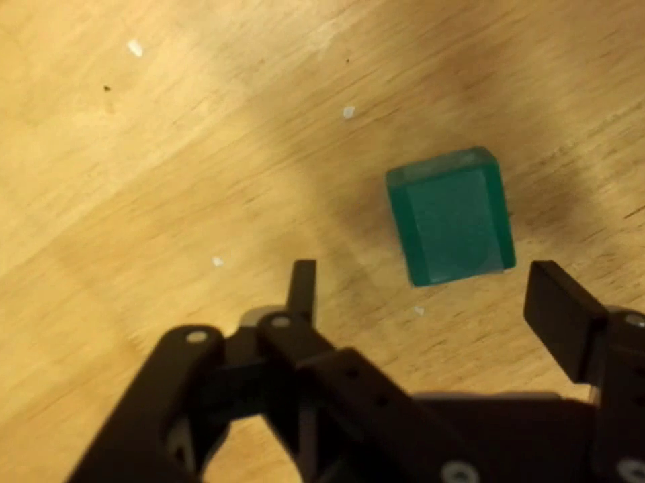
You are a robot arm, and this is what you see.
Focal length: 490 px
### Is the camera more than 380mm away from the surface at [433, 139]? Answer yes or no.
No.

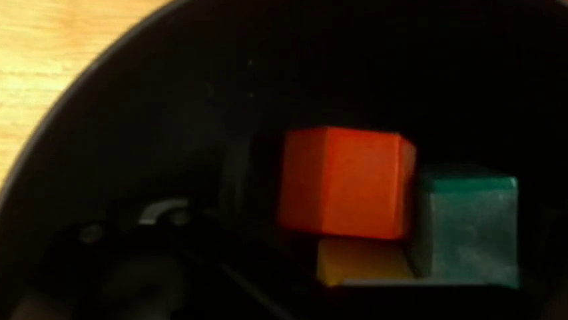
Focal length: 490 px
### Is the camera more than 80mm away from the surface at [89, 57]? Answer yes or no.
Yes.

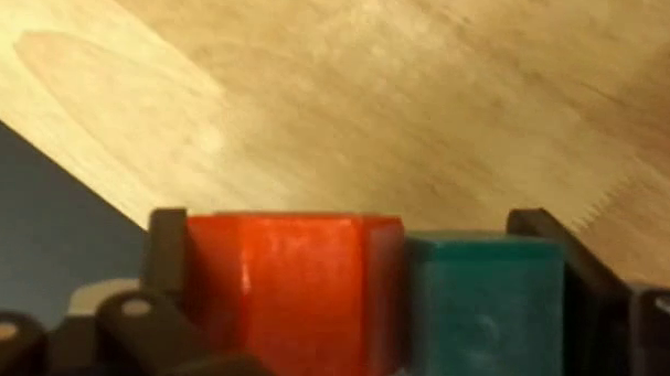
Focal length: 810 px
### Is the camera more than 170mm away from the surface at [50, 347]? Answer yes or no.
No.

